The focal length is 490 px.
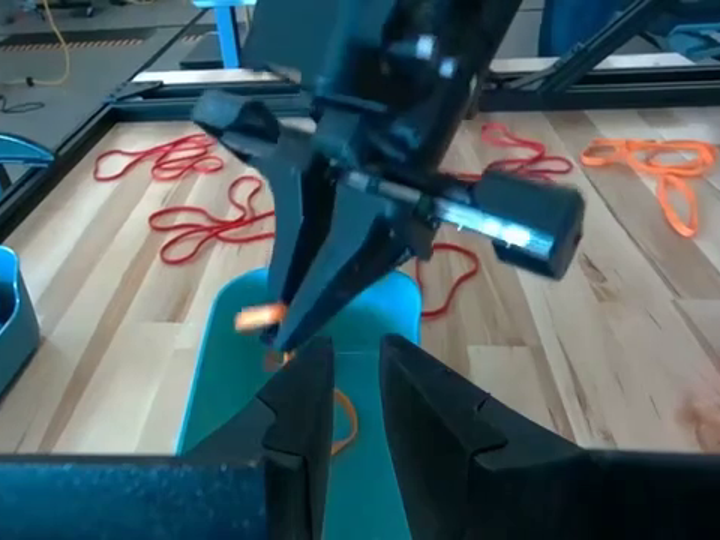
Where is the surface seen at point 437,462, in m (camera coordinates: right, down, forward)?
(0.011, 0.028, 0.071)

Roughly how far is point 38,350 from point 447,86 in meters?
0.283

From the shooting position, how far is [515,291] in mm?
330

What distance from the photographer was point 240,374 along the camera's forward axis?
9.93 inches

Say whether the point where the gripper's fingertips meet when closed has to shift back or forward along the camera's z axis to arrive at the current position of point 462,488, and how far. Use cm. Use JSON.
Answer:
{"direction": "back", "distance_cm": 4.7}

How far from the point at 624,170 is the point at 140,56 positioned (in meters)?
3.975

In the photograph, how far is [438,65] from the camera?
177 mm

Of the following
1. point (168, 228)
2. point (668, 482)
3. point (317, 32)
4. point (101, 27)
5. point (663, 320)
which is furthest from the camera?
point (101, 27)

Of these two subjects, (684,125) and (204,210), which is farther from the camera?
(684,125)

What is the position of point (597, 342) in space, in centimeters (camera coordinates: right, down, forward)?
(13.8, 4.3, 29.6)

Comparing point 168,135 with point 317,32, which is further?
point 168,135

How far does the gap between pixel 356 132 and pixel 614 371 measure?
7.87 inches

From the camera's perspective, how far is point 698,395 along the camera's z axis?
26.8 centimetres

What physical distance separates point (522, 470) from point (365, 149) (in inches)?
6.29

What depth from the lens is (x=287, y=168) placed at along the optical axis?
0.650ft

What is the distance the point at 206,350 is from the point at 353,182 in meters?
0.100

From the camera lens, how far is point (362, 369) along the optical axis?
0.278m

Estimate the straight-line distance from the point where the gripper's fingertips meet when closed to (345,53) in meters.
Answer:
0.093

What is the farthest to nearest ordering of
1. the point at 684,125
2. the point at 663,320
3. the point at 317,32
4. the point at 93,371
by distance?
the point at 684,125, the point at 663,320, the point at 93,371, the point at 317,32

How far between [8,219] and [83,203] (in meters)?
0.061

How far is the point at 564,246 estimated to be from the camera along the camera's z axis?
155 mm

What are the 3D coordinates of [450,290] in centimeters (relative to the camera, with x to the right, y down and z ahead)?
(6.0, 1.4, 33.1)

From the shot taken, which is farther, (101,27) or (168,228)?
(101,27)

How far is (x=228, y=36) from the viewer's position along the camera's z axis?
4.796ft

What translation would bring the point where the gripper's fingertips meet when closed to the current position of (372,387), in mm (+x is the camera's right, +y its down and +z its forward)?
(6, 45, 159)

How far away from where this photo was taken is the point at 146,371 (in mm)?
278

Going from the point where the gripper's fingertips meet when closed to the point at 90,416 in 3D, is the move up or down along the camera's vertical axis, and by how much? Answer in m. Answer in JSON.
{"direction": "down", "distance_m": 0.060}
